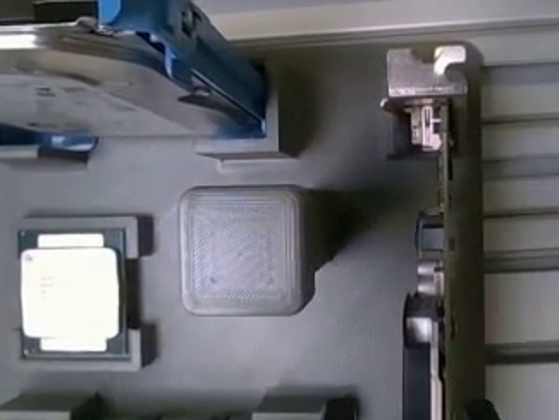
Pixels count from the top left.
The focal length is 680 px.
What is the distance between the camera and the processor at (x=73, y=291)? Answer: approximately 29.1 centimetres
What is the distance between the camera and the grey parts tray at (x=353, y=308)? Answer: approximately 28.4 centimetres
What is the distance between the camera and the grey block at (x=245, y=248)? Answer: approximately 15.1 centimetres
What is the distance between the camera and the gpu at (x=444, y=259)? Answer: approximately 21.0 centimetres
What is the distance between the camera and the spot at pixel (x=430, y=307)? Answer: approximately 21.3 centimetres
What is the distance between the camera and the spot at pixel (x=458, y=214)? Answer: approximately 27.6 centimetres
